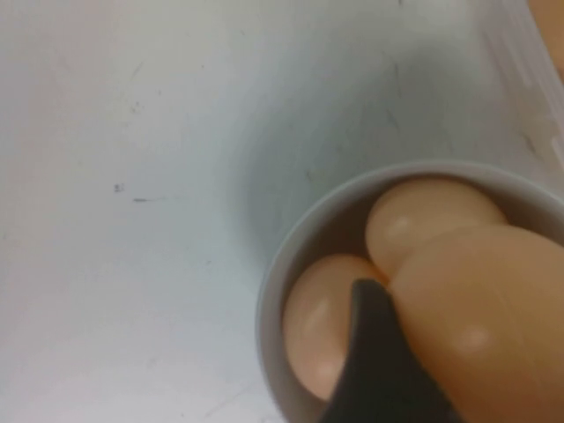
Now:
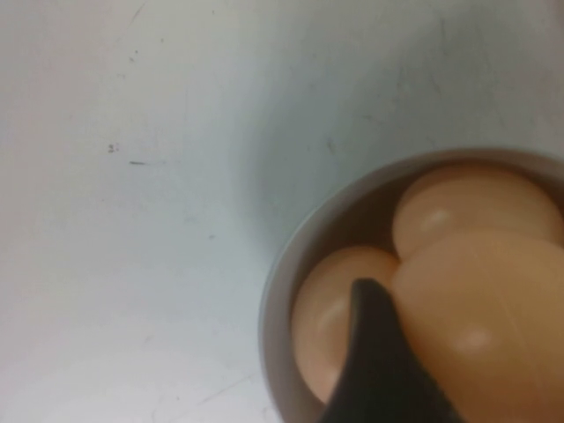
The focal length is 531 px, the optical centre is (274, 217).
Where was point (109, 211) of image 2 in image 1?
[116, 243]
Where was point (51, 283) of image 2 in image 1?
[64, 313]
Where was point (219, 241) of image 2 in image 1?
[216, 263]
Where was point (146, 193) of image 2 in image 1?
[149, 225]
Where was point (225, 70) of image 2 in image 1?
[214, 115]
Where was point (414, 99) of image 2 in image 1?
[376, 130]
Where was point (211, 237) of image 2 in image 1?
[208, 261]
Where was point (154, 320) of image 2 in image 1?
[159, 341]
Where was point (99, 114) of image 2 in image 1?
[105, 158]
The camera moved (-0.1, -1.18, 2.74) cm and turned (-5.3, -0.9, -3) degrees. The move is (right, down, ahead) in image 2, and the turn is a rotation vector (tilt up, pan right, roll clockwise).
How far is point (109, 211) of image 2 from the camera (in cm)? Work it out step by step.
In image 1: (116, 243)
Lens distortion: small
Corrected for the turn = (116, 243) rotated by (5.3, 0.9, 3) degrees = (125, 186)
Parallax in y = 186 − 211 = -25 px
Pixels from centre = 186 − 217 = -31 px
Depth = (focal length × move down − pixels from centre × move ahead) ÷ parallax = (531 × (-1.18) − (-31) × 2.74) ÷ (-25) = (-626.58 − (-84.94)) ÷ (-25) = -541.64 ÷ (-25) = 21.7 cm
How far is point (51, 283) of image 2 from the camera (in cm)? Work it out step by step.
In image 1: (64, 313)
Lens distortion: small
Corrected for the turn = (64, 313) rotated by (5.3, 0.9, 3) degrees = (73, 252)
Parallax in y = 252 − 283 = -31 px
Pixels from centre = 252 − 217 = 35 px
Depth = (focal length × move down − pixels from centre × move ahead) ÷ parallax = (531 × (-1.18) − 35 × 2.74) ÷ (-31) = (-626.58 − 95.9) ÷ (-31) = -722.48 ÷ (-31) = 23.3 cm
